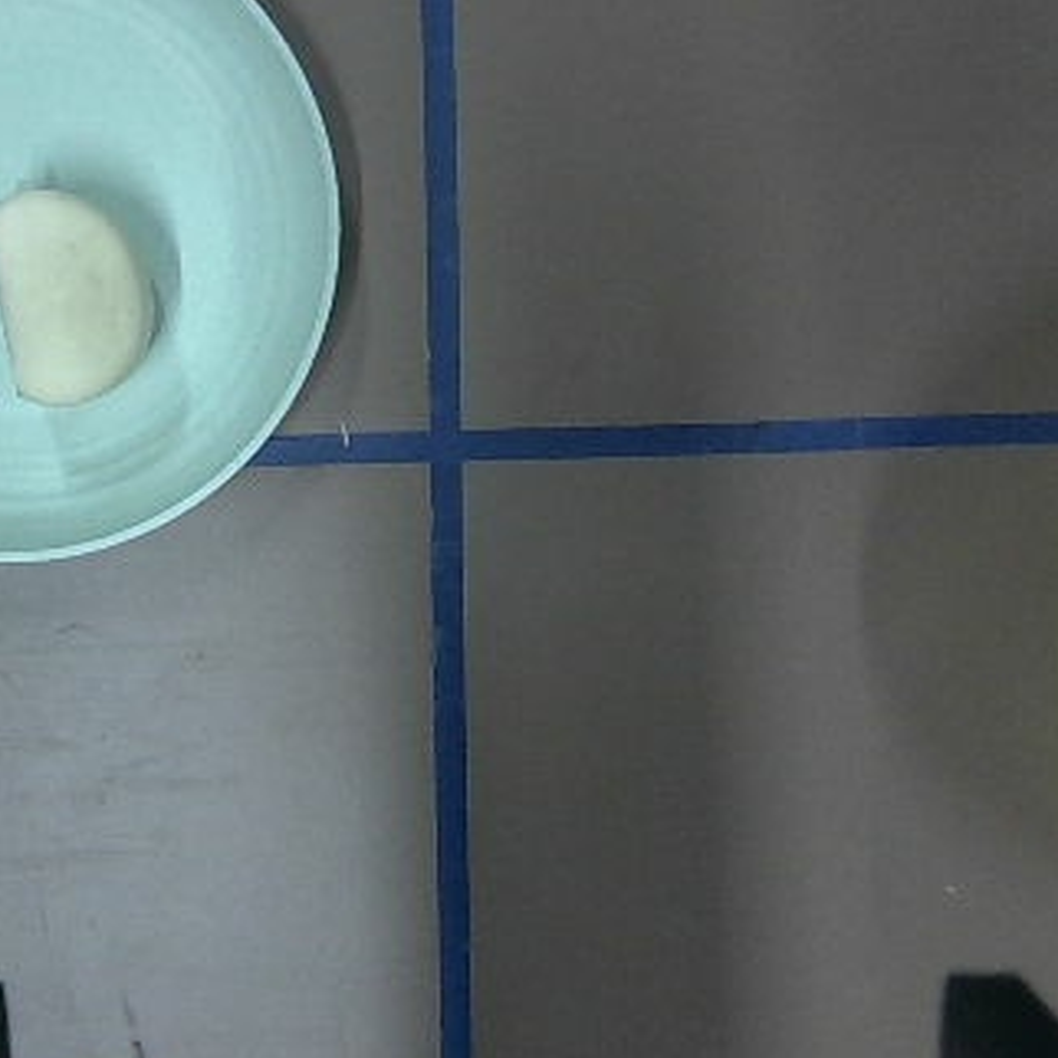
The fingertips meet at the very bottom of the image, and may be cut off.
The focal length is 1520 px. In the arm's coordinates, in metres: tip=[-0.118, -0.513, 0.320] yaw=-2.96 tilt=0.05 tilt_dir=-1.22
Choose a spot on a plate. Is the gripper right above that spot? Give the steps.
Plate: at (21, 27)
Going straight down, the gripper lands at: (395, 586)
Offset right in the image ~ -0.113 m
Offset up in the image ~ 0.175 m
Image right, in the arm's axes = (cos(yaw), sin(yaw)) = (cos(-2.96), sin(-2.96)) = (-0.984, -0.181)
Image up, in the arm's axes = (-sin(yaw), cos(yaw)) = (0.181, -0.984)
Move = offset right * image right + offset up * image up = -0.113 * (-0.984, -0.181) + 0.175 * (0.181, -0.984) = (0.143, -0.152) m
Target = tip + move = (-0.118, -0.513) + (0.143, -0.152) = (0.025, -0.665) m
Distance to move = sqrt(0.143**2 + (-0.152)**2) = 0.209 m
Lined up (within 0.02 m)? 0.209 >= 0.02, so no
